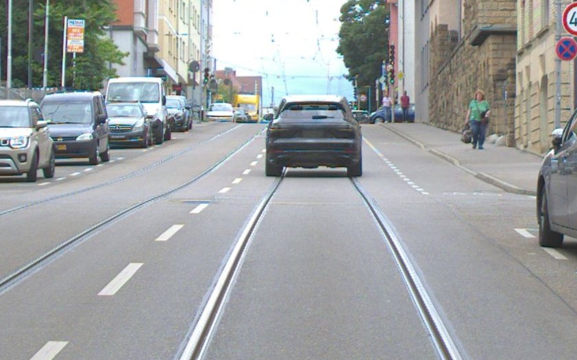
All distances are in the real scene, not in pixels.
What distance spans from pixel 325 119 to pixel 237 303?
3112 cm

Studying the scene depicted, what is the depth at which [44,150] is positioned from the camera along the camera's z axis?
145 feet

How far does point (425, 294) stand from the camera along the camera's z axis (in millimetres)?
17080

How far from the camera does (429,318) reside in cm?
1538

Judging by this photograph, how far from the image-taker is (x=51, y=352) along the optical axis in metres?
13.4

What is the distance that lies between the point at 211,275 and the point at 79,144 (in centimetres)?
3634

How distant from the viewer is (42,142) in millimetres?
44455

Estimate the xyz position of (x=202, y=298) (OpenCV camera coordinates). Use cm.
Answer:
(-61, 84, 1682)

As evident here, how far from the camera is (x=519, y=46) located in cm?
7693

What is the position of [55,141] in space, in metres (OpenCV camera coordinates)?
(-4.42, -0.73, 44.70)

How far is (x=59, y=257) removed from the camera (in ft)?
66.2

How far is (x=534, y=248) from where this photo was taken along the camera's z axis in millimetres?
22515

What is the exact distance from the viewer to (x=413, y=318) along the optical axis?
15.4 metres

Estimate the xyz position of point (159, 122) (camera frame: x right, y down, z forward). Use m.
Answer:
(-4.03, -1.80, 73.16)
